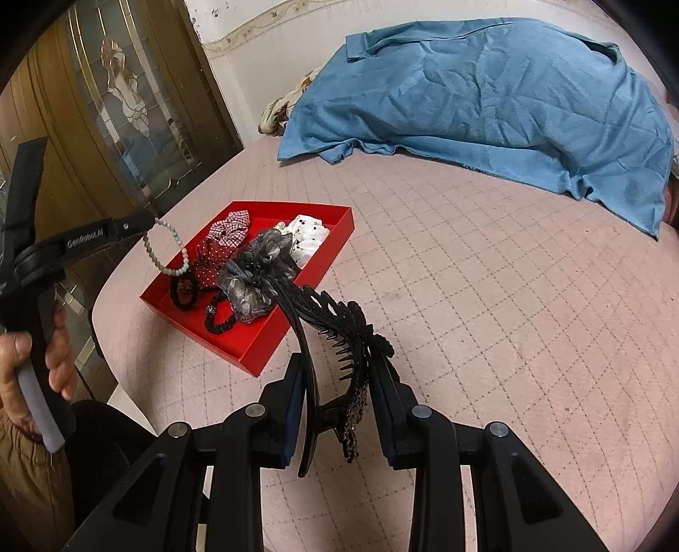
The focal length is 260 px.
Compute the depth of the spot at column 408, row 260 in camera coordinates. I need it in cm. Approx. 29.6 cm
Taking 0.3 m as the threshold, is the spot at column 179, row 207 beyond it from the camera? Yep
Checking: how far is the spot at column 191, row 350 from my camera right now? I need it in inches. Approx. 10.6 in
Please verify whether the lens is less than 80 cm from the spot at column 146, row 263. Yep
